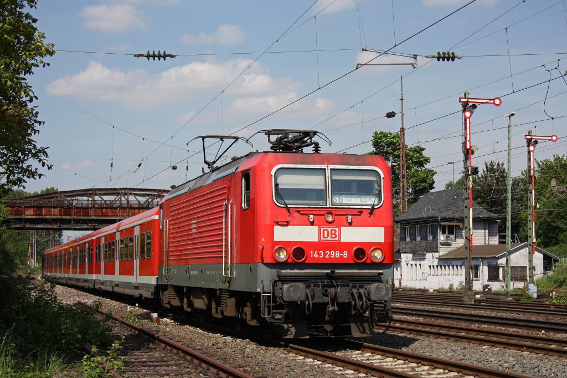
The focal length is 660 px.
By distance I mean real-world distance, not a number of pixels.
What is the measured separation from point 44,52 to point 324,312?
640 cm

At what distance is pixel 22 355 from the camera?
36.2 ft

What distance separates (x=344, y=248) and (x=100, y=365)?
4554 mm

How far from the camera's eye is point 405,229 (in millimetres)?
58188

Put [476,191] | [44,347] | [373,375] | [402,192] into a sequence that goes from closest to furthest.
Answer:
[373,375]
[44,347]
[402,192]
[476,191]

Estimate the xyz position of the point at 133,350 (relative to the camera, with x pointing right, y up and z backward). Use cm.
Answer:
(-287, -309, -1266)

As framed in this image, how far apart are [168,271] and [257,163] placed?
7.25 meters

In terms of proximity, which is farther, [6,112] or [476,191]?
[476,191]

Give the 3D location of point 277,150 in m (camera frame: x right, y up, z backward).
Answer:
(-0.13, 0.76, -13.12)

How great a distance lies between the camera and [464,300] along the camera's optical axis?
86.4 feet

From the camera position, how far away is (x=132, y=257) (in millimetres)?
23391

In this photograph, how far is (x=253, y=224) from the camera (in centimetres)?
1166

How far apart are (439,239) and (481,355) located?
4279cm

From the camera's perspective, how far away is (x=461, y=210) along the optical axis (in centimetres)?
5347

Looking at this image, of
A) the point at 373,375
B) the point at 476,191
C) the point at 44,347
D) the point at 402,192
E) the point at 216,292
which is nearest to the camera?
the point at 373,375

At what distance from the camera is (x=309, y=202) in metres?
11.9

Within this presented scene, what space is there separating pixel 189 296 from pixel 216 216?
401cm

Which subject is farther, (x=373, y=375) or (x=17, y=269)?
(x=17, y=269)

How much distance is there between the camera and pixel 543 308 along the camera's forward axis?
23.9 meters

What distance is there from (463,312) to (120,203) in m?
41.1

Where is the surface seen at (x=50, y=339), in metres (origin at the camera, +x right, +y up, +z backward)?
(-4.24, -2.73, -12.01)

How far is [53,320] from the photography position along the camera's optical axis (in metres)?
12.9

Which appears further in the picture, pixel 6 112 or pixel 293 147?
pixel 293 147
